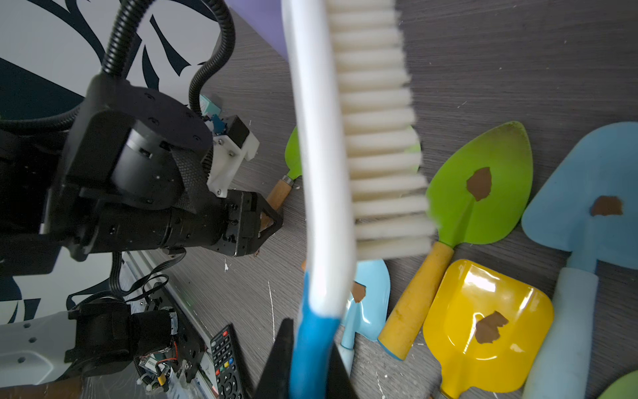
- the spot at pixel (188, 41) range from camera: 553 mm
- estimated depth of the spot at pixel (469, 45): 235 mm
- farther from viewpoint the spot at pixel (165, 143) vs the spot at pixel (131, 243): the spot at pixel (131, 243)
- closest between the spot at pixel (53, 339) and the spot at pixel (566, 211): the spot at pixel (566, 211)
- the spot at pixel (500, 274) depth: 172 mm
